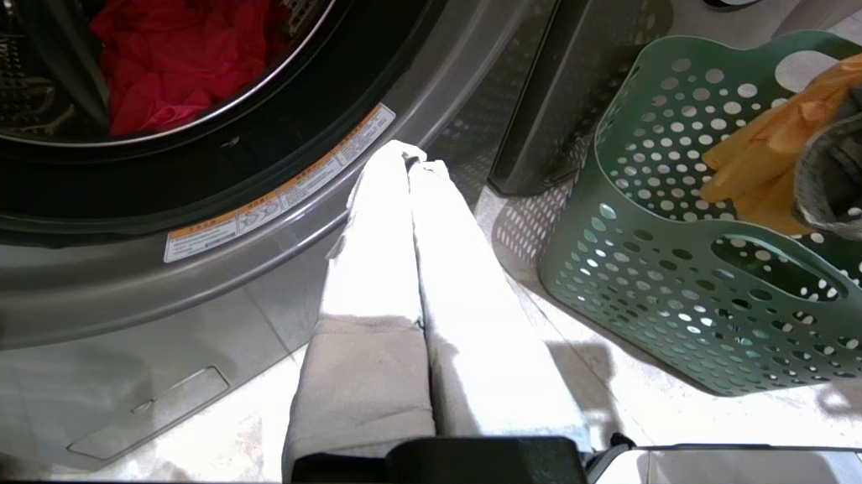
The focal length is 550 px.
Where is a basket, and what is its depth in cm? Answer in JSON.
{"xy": [657, 252], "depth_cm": 56.2}
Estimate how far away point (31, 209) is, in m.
0.36
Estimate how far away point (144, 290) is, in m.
0.45
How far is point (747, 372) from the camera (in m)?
0.62
